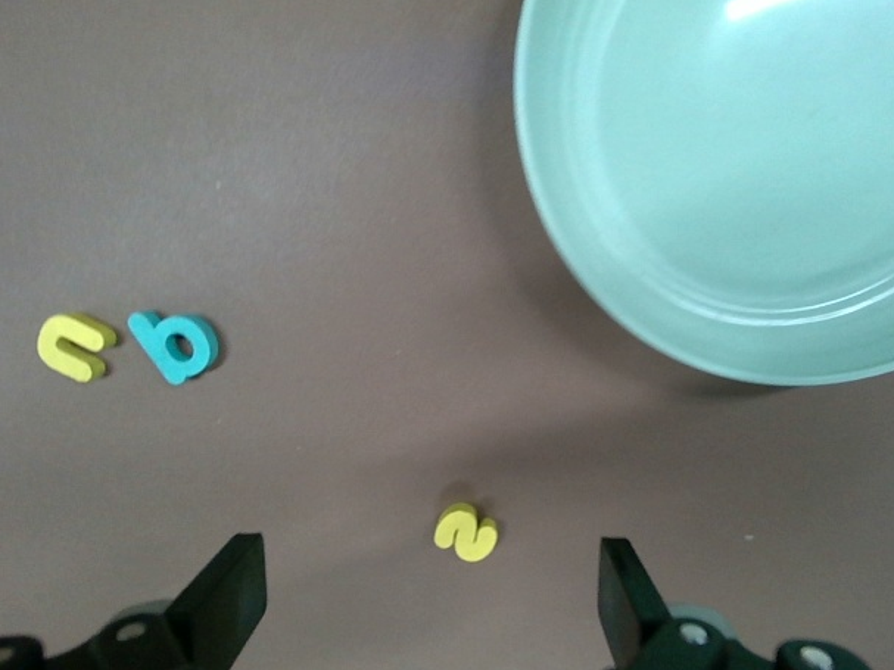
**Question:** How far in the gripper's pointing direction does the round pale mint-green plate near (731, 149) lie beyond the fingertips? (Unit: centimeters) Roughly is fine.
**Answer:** That'd be 5 cm.

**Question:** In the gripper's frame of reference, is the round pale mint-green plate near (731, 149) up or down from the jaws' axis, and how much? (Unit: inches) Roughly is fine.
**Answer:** The gripper should go 5 in up.

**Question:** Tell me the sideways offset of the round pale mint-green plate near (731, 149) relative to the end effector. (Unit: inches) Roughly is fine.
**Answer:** Should be 4 in right.

